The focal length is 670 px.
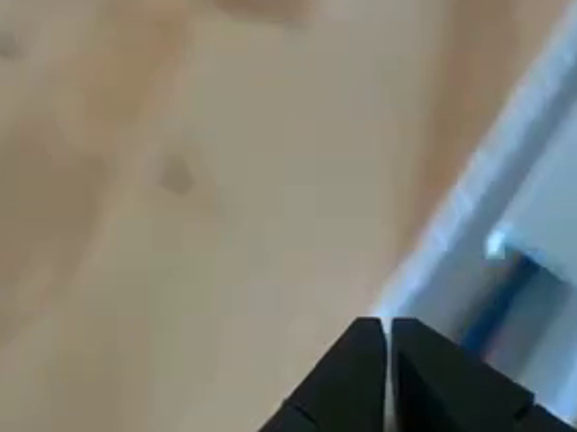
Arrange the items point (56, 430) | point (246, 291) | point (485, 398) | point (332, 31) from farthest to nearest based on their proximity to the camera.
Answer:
point (332, 31), point (246, 291), point (56, 430), point (485, 398)

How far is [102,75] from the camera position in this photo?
0.265 meters

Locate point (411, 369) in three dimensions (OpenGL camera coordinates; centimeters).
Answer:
(1.6, -2.0, -8.5)

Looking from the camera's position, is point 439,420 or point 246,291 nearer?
point 439,420

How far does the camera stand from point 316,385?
0.078 metres

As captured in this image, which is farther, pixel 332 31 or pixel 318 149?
pixel 332 31

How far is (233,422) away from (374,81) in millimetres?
143

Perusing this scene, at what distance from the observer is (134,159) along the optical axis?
0.243 meters

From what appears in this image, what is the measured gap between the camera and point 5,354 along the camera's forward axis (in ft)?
0.666

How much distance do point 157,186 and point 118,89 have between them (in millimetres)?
49

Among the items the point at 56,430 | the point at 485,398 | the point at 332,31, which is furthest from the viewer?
the point at 332,31

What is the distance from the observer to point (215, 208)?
23.2cm

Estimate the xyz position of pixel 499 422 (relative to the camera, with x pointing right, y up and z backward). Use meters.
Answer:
(0.022, -0.021, -0.067)

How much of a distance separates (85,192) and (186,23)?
0.294ft

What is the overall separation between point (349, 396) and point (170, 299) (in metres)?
0.146

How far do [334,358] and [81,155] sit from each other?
0.181 meters

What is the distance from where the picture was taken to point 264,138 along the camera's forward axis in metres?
0.248

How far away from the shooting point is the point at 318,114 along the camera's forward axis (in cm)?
25.5

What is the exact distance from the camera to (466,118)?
254mm

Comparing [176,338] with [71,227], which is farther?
[71,227]

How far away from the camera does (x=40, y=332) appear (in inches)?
8.15

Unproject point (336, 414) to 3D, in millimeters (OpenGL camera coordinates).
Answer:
(5, -21, -70)

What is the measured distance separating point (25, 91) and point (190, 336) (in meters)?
0.122
